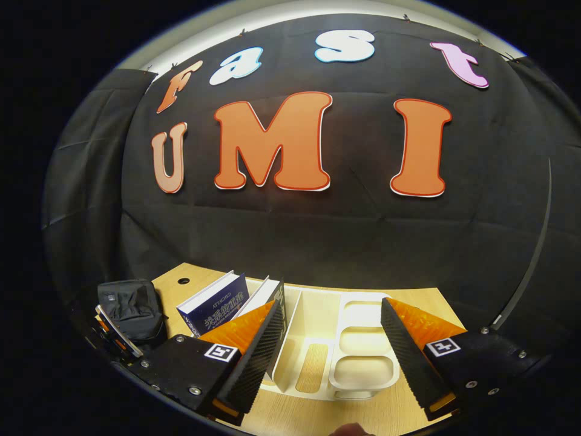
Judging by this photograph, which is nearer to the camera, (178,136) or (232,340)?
(232,340)

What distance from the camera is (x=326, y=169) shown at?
1.603ft

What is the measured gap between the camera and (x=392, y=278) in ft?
1.775

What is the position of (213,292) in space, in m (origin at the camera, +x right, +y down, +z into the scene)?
(-0.134, 0.137, 0.283)

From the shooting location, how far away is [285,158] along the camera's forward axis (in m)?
0.509

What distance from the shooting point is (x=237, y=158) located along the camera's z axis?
55.6 centimetres

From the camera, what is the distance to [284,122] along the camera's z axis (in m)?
0.476

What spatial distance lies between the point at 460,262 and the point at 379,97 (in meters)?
0.641

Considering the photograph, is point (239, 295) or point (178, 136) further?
point (178, 136)

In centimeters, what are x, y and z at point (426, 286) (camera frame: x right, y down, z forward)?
(45.9, 27.3, 51.0)

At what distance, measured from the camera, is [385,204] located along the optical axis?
0.472 meters

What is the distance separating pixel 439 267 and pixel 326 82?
73.8 centimetres

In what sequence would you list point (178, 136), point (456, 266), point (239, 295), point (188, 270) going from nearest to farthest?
point (239, 295) < point (456, 266) < point (178, 136) < point (188, 270)

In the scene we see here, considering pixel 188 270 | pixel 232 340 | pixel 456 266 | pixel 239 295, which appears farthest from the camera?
pixel 188 270

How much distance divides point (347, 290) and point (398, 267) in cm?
19.5

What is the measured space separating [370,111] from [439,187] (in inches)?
11.76

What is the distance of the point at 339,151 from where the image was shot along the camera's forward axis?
0.463m

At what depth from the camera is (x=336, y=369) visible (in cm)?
18.4

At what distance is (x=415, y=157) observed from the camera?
0.404 metres

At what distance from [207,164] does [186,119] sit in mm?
260

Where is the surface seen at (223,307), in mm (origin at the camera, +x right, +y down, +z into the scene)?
(-125, 173, 293)

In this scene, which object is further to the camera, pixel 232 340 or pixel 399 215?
pixel 399 215

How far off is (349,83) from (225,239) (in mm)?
702
